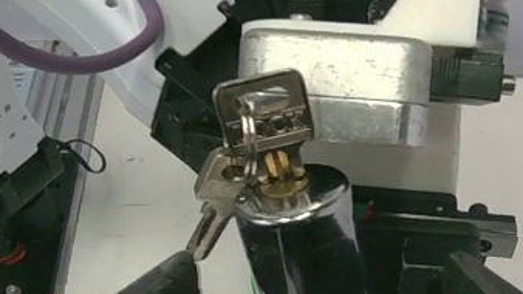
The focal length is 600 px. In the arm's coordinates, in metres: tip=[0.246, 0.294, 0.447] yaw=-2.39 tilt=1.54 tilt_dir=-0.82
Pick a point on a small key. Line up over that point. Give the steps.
Small key: pixel (218, 183)
Where the gripper would land: (322, 265)
Gap right in the image: about -0.024 m
Gap up in the image: about 0.001 m
Image right, in the arm's axes = (cos(yaw), sin(yaw)) = (cos(-2.39), sin(-2.39)) = (-0.731, -0.683)
Image up, in the arm's axes = (-sin(yaw), cos(yaw)) = (0.683, -0.731)
Move = gap right * image right + gap up * image up = -0.024 * (-0.731, -0.683) + 0.001 * (0.683, -0.731) = (0.018, 0.016) m
Target = tip + move = (0.246, 0.294) + (0.018, 0.016) = (0.264, 0.310) m
Length of the move = sqrt(0.018^2 + 0.016^2) = 0.024 m
Lined up before the move (within 0.02 m)? 0.024 >= 0.02, so no
